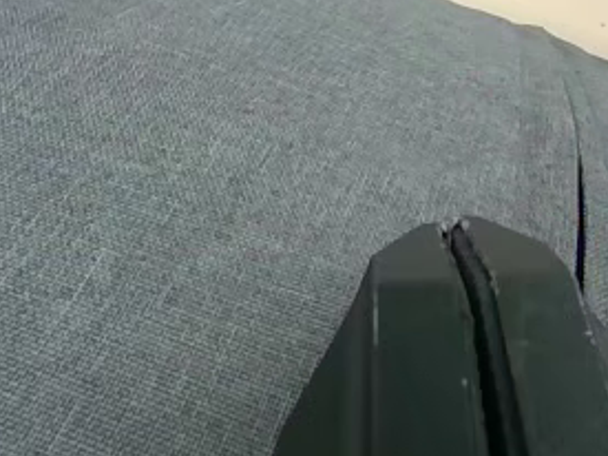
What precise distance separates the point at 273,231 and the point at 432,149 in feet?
0.14

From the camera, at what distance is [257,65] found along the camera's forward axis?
0.531 feet

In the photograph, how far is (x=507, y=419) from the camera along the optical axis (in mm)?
62

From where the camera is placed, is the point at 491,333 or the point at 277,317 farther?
the point at 277,317

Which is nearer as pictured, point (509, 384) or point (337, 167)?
point (509, 384)

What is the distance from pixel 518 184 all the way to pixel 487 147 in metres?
0.01

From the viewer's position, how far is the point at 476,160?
0.15 metres

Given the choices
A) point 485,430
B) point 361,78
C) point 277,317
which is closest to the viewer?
point 485,430

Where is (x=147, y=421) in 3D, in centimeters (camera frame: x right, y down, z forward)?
(-1.6, 2.0, 9.3)

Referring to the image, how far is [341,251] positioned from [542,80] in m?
0.10

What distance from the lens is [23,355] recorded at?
0.10m

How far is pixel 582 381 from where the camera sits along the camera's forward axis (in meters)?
0.07

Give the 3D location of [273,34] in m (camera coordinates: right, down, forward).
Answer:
(-0.006, -0.039, 0.177)

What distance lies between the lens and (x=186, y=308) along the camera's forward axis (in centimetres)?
10.5

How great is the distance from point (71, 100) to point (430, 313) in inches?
3.34

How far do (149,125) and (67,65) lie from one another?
0.02m

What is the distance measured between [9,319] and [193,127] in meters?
0.05

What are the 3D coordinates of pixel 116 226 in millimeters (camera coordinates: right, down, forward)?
(-24, 0, 114)

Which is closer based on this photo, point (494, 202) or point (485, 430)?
point (485, 430)

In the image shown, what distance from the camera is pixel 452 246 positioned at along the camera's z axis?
81 millimetres

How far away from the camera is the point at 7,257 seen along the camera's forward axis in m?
0.11

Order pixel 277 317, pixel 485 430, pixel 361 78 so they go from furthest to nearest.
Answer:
pixel 361 78
pixel 277 317
pixel 485 430

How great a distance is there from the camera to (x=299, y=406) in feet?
0.25
